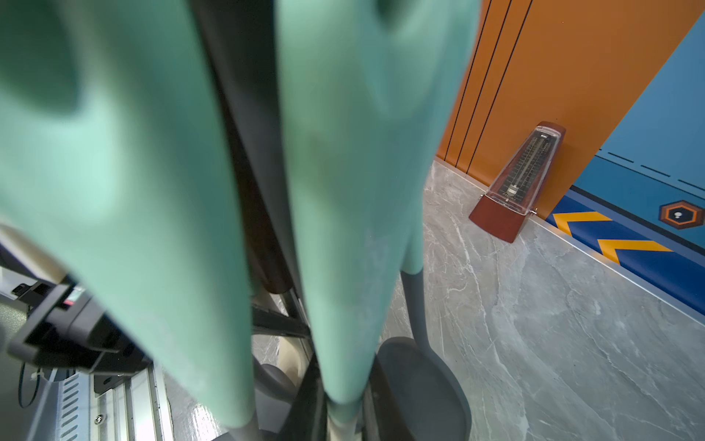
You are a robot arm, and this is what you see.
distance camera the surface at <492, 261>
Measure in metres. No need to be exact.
0.47 m, roughly.

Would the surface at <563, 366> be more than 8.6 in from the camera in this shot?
Yes.

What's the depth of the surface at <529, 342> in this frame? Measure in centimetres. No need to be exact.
Roughly 37 cm from the viewpoint.

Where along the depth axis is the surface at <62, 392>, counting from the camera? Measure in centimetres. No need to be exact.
Looks like 35 cm.

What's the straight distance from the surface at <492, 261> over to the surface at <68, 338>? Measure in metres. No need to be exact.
Roughly 0.54 m.

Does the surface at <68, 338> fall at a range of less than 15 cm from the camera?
Yes.

